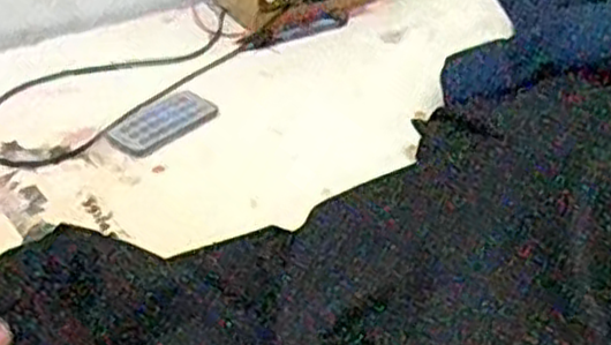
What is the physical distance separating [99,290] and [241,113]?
0.888 feet

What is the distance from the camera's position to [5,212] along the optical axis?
1.919 ft

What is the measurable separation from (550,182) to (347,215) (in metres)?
0.125

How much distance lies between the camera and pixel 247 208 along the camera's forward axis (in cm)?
60.1

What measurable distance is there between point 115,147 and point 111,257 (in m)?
0.204

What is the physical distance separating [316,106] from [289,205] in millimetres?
115

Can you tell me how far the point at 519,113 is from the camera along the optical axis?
1.883ft

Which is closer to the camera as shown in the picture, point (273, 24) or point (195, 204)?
point (195, 204)

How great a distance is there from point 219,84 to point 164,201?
0.148 metres

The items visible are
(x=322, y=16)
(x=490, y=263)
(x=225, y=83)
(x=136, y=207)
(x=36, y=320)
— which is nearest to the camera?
(x=36, y=320)

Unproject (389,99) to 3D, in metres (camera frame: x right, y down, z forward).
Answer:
(0.071, -0.061, 0.718)

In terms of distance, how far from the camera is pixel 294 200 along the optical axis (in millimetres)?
611

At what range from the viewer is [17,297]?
0.407 metres

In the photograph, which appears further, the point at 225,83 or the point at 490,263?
the point at 225,83

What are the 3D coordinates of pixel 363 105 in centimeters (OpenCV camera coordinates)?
(4.9, -5.5, 70.5)

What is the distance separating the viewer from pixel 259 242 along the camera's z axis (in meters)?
0.515

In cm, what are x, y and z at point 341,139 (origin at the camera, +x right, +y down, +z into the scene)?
(2.9, -2.6, 66.4)

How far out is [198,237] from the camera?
0.569 m

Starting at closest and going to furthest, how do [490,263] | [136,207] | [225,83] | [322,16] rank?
[490,263], [136,207], [225,83], [322,16]

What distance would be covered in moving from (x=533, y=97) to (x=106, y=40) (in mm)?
378

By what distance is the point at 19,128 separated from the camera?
644 millimetres

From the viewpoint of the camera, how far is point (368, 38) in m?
0.788

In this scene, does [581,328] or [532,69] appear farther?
[532,69]
